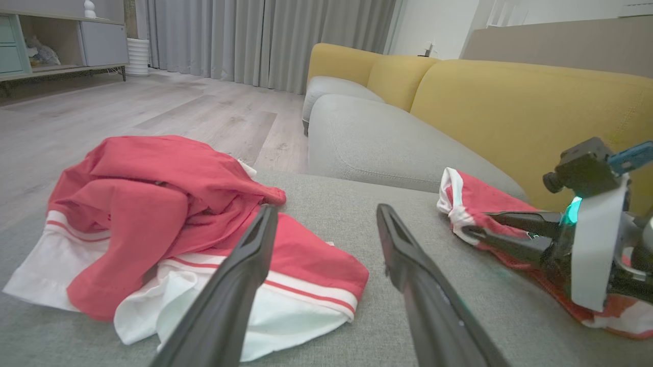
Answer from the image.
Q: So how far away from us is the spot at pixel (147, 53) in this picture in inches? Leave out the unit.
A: 99.9
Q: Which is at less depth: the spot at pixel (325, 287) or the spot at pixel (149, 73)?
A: spot at pixel (325, 287)
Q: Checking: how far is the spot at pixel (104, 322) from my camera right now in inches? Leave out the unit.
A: 5.9
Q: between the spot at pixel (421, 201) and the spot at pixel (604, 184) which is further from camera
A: spot at pixel (421, 201)
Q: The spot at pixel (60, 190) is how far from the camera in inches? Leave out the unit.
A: 7.5
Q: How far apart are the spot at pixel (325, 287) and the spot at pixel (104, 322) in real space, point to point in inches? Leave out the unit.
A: 5.8
